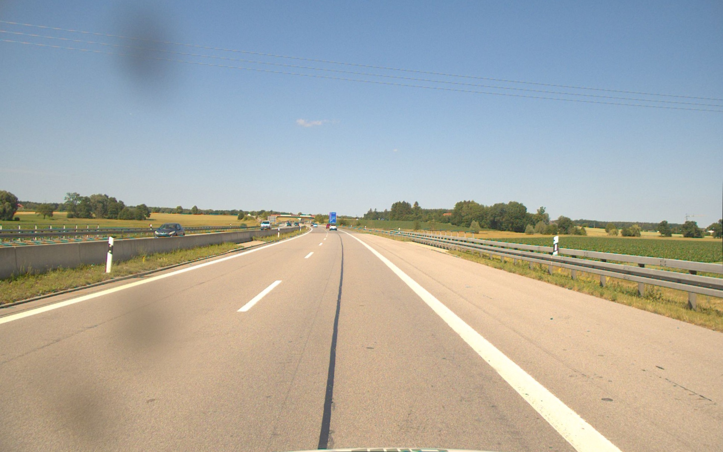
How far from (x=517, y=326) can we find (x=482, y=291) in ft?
16.1

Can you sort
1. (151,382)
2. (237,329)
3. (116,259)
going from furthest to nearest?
(116,259)
(237,329)
(151,382)

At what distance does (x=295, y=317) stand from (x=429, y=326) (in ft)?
7.51

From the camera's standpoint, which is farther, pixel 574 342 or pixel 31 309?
pixel 31 309

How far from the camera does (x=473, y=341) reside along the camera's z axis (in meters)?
8.35

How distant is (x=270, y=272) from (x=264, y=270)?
107 cm

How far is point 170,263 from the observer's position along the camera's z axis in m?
22.9

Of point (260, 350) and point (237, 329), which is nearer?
point (260, 350)

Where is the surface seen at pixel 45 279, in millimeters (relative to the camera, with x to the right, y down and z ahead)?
(-7807, 1325, 14754)

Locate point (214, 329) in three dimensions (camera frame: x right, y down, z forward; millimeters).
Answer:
(-2267, 1508, 8993)

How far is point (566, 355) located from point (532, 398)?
2.04 metres

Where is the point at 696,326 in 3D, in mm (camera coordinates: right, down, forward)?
(5134, 1541, 9487)

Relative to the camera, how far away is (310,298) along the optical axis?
1274 cm

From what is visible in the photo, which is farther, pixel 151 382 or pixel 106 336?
pixel 106 336

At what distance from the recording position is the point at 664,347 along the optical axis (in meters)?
7.80

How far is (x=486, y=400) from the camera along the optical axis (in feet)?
17.9

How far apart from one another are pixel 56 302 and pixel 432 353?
27.9ft

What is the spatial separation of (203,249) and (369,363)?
1013 inches

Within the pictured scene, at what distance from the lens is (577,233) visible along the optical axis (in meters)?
18.3

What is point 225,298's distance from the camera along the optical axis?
12842 millimetres

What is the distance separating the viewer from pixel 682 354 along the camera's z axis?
7364mm

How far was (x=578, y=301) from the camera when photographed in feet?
41.0

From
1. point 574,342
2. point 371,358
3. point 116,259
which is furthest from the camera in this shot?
point 116,259
